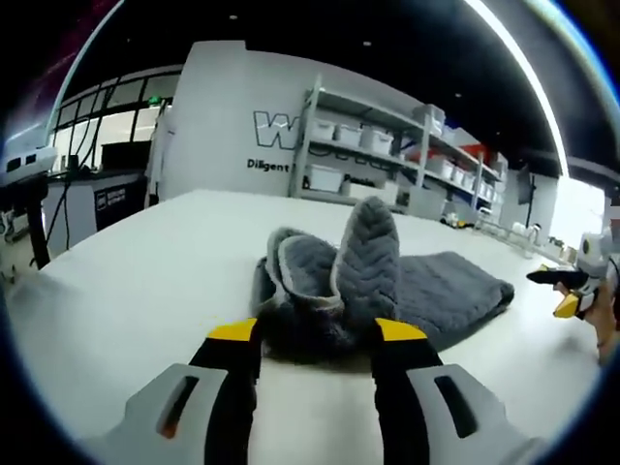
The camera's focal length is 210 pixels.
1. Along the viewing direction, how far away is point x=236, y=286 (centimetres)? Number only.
19.8
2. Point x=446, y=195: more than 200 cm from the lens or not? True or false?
True.
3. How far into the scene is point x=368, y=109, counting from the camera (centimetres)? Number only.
211.8
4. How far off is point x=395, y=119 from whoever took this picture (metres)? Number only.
2.207
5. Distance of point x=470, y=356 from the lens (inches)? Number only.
4.8
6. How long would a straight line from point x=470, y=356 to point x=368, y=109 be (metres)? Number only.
2.601
